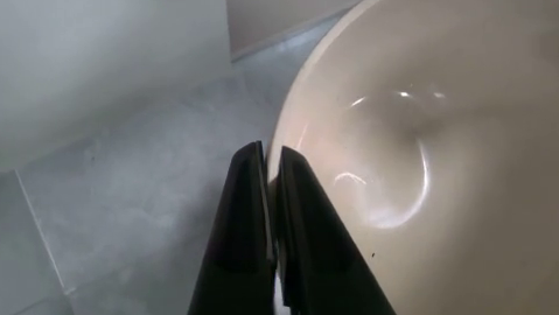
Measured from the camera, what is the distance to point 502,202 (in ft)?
0.552

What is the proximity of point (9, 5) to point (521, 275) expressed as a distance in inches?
13.14

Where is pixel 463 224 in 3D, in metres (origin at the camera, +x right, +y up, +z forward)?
(0.079, -0.029, 0.171)

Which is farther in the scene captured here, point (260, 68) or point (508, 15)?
point (260, 68)

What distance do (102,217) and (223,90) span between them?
1.062ft

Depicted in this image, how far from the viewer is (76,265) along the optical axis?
64.9 centimetres

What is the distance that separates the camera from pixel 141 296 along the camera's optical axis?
658 millimetres

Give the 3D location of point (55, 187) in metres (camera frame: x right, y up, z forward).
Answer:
(-0.411, -0.054, 0.656)

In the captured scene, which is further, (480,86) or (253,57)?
(253,57)

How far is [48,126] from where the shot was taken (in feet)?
1.521

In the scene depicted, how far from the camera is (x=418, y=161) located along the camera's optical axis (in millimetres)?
174

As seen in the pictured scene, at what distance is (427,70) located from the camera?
158mm

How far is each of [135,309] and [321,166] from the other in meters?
0.631

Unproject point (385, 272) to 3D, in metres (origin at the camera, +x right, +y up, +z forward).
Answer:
(0.045, -0.049, 0.165)

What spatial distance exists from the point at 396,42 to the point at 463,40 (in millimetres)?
25

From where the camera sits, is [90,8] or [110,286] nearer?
[90,8]

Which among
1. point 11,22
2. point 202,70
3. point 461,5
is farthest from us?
point 202,70

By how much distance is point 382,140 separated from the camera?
168 mm

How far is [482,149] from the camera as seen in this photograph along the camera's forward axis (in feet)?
0.559

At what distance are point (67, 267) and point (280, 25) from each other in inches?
22.00

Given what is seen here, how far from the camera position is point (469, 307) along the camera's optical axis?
0.509 feet

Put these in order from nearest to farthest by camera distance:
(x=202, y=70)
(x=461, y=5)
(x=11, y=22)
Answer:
(x=461, y=5) → (x=11, y=22) → (x=202, y=70)

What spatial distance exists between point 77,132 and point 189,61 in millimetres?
202
